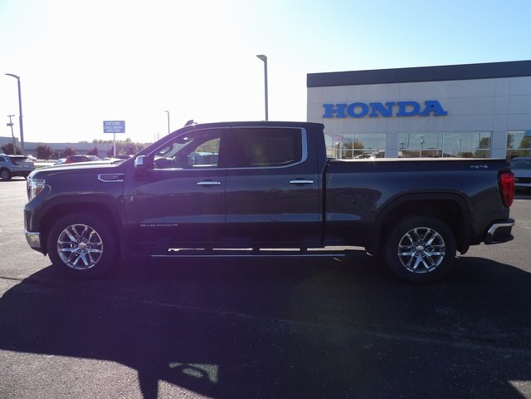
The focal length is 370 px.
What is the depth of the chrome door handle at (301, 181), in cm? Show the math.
Opposite edges: (289, 181), (313, 181)
Actual size ~ 28.0 cm
Size in pixels = 313 - 289 = 24 px
Depth = focal length * actual size / size in pixels = 370 * 28.0 / 24 = 431.7 cm
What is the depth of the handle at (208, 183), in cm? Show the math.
Opposite edges: (196, 183), (221, 183)
Actual size ~ 27.8 cm
Size in pixels = 221 - 196 = 25 px
Depth = focal length * actual size / size in pixels = 370 * 27.8 / 25 = 411.4 cm
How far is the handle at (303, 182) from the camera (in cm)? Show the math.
Opposite edges: (289, 181), (313, 181)
Actual size ~ 28.0 cm
Size in pixels = 313 - 289 = 24 px
Depth = focal length * actual size / size in pixels = 370 * 28.0 / 24 = 431.7 cm
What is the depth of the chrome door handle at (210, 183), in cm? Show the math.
Opposite edges: (196, 183), (221, 183)
Actual size ~ 27.9 cm
Size in pixels = 221 - 196 = 25 px
Depth = focal length * actual size / size in pixels = 370 * 27.9 / 25 = 412.9 cm
